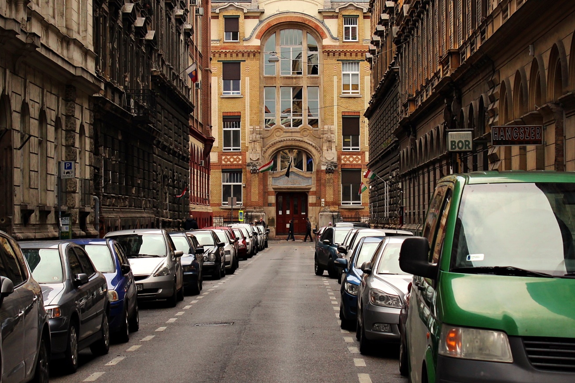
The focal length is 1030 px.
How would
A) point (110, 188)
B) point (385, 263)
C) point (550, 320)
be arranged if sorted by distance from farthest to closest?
point (110, 188) → point (385, 263) → point (550, 320)

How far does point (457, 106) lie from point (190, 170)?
117ft

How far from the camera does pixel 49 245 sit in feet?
43.9

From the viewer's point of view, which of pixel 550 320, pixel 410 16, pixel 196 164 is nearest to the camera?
pixel 550 320

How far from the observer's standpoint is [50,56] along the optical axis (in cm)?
2975

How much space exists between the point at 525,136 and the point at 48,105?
53.8ft

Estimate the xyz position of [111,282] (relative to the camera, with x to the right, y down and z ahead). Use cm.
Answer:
(-269, 139, 1578)

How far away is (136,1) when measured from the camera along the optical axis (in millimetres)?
46694

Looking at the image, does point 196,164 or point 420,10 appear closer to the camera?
point 420,10

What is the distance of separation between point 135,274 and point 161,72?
32942 millimetres

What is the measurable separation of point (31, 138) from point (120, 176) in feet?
46.2

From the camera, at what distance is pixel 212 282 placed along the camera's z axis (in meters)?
32.1

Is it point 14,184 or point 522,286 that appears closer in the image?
point 522,286

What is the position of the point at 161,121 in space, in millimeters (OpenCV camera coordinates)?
(-6683, -3734, 54606)

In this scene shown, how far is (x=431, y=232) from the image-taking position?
26.5 feet

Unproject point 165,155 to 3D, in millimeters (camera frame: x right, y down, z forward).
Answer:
(-6695, -1960, 56316)

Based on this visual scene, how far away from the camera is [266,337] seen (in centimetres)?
1602

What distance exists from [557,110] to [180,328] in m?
10.7

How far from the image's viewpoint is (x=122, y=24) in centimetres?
4331

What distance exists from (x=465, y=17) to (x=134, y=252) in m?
17.7

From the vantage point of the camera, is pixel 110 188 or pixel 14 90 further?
pixel 110 188

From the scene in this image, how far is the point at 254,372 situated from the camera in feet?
39.7

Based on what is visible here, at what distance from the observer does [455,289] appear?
626 cm
